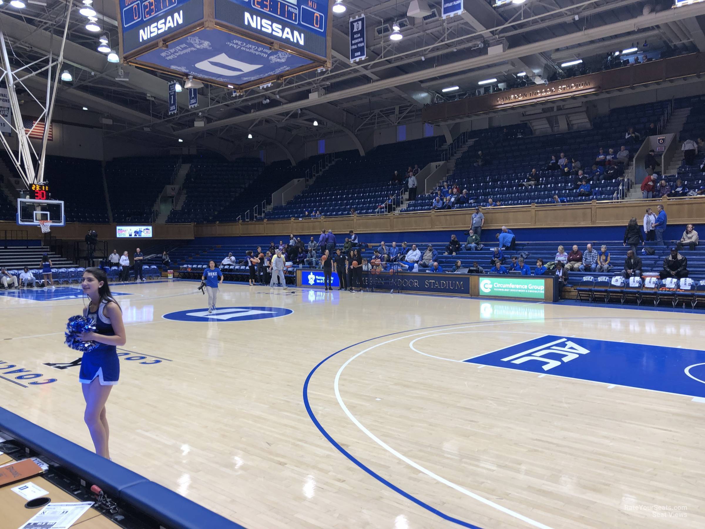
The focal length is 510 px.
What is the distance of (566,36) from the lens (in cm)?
1778

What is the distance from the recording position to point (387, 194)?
27.6 m

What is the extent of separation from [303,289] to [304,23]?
45.8 feet

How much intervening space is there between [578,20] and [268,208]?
2082 centimetres

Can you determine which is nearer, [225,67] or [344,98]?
[225,67]

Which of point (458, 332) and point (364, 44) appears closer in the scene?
point (458, 332)

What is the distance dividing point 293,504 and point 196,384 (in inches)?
140

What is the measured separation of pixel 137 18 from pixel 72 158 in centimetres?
3252

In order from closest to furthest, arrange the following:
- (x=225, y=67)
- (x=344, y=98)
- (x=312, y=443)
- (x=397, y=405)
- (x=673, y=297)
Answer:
(x=312, y=443), (x=397, y=405), (x=225, y=67), (x=673, y=297), (x=344, y=98)

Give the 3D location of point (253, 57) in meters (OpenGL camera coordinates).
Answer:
(-1.63, 3.43, -8.53)

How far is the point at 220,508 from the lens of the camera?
340 centimetres

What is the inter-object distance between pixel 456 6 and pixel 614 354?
33.5 feet

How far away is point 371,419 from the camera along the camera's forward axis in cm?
520

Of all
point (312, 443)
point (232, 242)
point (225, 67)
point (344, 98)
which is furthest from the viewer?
point (232, 242)

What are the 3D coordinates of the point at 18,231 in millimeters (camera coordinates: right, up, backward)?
(-19391, 1904, -29906)

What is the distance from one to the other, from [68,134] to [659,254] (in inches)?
1430

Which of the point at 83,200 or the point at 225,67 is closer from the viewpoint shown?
the point at 225,67

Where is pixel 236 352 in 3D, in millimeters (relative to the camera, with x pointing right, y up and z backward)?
(-1956, -1483, -8641)

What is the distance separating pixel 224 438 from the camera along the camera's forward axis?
15.4 ft

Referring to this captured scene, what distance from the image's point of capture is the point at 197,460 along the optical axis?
13.8 ft

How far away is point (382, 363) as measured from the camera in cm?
774

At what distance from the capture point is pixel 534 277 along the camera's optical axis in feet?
54.4

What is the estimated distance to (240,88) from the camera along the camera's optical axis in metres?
10.3
